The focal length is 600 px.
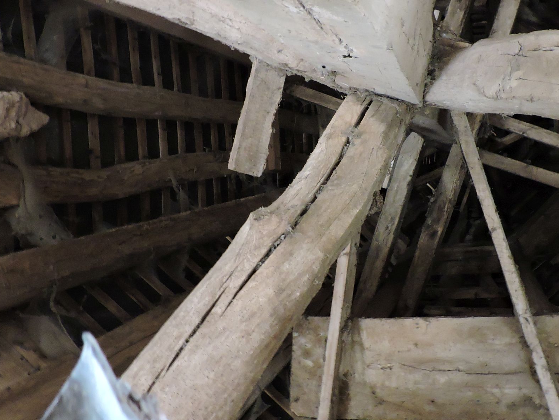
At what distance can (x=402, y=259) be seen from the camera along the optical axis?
445 cm

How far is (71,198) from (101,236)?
249 mm

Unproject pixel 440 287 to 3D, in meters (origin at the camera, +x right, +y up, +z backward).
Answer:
(1.27, -0.61, -4.69)

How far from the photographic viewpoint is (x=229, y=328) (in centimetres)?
138

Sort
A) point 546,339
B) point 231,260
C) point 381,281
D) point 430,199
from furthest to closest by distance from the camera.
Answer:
point 430,199 → point 381,281 → point 546,339 → point 231,260

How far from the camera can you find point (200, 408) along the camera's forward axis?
125 cm

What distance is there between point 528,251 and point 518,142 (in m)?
1.64

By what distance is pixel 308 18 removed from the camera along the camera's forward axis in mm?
1360

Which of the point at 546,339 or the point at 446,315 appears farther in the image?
the point at 446,315

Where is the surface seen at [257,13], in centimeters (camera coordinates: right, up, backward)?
(-5, 48, -148)

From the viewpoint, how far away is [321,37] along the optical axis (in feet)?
4.82

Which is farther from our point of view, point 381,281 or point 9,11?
point 381,281

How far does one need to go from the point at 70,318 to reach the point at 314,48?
2178mm

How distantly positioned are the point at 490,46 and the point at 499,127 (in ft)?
6.56

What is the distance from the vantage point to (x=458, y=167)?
10.6 feet

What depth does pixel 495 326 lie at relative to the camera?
2465 mm

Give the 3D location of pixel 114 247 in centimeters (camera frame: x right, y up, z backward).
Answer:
(-88, -20, -339)

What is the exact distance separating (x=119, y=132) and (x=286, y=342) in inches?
62.8

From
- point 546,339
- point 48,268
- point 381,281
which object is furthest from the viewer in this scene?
point 381,281

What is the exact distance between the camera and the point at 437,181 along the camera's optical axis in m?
5.28

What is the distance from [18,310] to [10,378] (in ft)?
1.40

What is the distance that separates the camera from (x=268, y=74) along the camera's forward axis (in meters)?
1.91

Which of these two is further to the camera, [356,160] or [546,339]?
[546,339]
